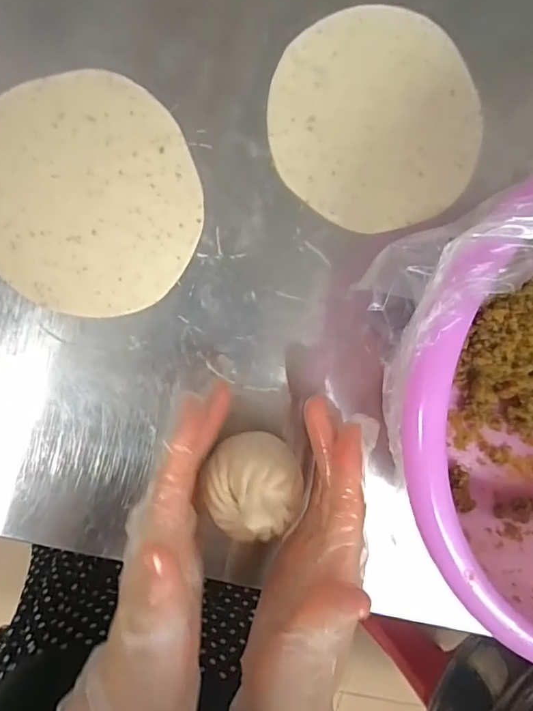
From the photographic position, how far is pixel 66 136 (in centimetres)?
28.5

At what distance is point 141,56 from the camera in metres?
0.29

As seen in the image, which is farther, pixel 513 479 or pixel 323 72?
pixel 513 479

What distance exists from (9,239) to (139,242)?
0.233 ft

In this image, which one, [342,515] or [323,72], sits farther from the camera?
[323,72]

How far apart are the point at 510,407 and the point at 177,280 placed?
227mm

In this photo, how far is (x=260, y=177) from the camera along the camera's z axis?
0.31 metres

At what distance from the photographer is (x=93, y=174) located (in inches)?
11.42

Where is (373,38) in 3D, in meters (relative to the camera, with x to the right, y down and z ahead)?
(0.064, -0.190, 0.304)

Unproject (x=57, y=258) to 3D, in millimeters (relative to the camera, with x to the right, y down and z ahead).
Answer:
(-119, -55, 290)

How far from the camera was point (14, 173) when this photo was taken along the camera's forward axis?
11.12 inches

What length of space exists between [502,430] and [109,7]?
35.4cm

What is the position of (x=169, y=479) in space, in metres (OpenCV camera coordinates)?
(-0.048, 0.062, 0.254)

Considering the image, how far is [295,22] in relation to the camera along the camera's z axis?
0.985 feet

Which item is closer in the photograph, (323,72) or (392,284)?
(392,284)

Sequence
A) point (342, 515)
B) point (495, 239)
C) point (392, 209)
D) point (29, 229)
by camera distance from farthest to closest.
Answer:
point (392, 209) > point (29, 229) > point (342, 515) > point (495, 239)

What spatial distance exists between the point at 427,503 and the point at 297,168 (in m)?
0.20

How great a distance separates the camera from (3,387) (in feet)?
1.16

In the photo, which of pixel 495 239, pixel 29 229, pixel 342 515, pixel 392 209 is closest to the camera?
pixel 495 239

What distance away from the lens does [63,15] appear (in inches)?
11.26

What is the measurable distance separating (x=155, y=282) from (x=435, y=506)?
0.640 ft

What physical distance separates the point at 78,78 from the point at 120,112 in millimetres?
27

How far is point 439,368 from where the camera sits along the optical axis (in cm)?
22.4
